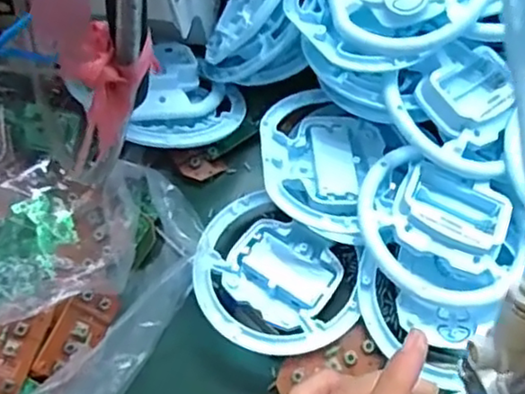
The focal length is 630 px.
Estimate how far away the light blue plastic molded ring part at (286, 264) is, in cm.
37.6
